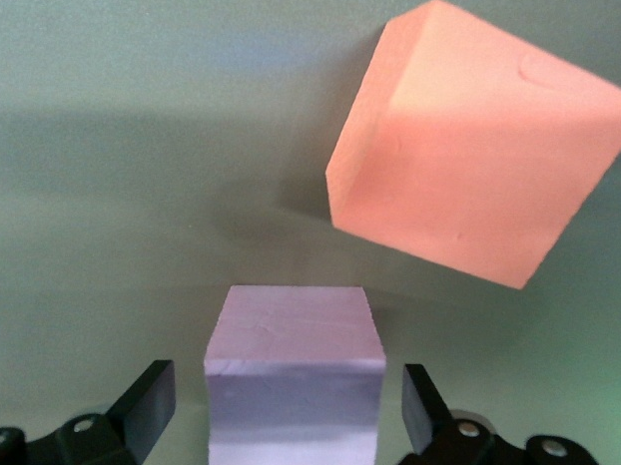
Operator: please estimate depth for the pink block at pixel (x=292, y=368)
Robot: 12.4 centimeters.
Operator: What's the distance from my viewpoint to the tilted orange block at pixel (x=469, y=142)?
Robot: 9.7 centimeters.
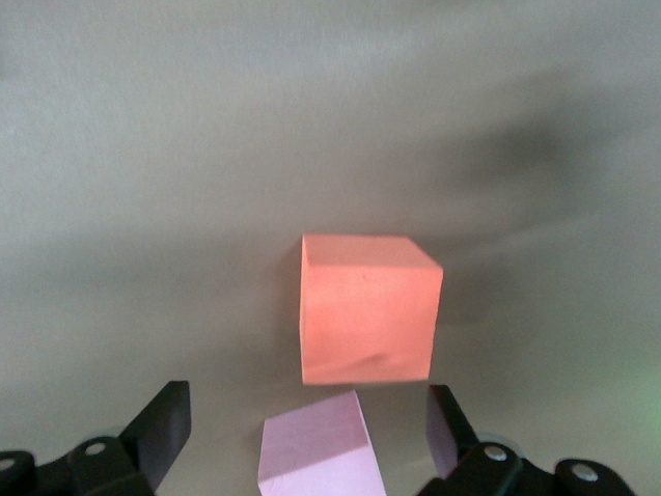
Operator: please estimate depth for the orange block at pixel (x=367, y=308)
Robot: 18.2 centimeters.
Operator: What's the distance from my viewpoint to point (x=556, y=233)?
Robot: 24.7 centimeters.
